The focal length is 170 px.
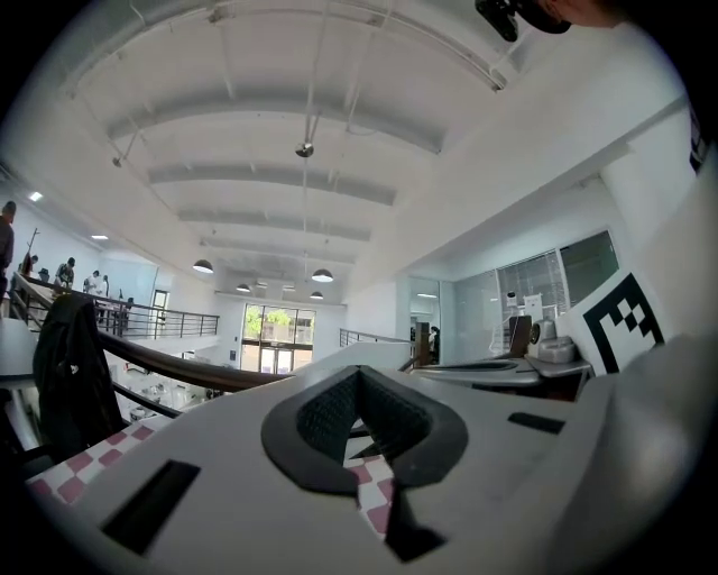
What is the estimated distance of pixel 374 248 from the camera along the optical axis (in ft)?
14.05

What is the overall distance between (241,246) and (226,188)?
95.97 inches

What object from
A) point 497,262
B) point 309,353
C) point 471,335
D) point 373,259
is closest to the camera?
point 497,262

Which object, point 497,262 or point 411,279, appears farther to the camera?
point 411,279

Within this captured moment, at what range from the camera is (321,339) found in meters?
6.67

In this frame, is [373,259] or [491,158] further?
[373,259]

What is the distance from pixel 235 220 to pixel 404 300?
4.75 metres

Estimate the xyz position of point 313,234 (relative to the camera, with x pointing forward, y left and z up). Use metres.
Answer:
(4.576, 1.255, 1.477)

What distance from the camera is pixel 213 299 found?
6.07 metres

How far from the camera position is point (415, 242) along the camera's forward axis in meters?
2.52

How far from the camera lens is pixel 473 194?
4.765 feet

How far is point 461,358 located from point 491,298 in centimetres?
159.0

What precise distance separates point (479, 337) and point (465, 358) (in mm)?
644

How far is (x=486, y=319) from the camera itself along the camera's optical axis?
3.04m

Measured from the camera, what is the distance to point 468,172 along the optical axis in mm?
1496

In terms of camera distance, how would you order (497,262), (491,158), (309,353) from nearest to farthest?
(491,158)
(497,262)
(309,353)

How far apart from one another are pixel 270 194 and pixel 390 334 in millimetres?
4016

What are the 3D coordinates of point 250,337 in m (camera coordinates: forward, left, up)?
(6.283, 4.516, -2.149)

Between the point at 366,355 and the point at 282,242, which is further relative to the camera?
the point at 282,242

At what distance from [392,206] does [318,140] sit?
1.90 m

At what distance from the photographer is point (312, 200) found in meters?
3.38

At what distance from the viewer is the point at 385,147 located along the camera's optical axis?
2173mm

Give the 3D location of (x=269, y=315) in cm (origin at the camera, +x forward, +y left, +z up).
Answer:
(652.1, 366.4, -118.7)
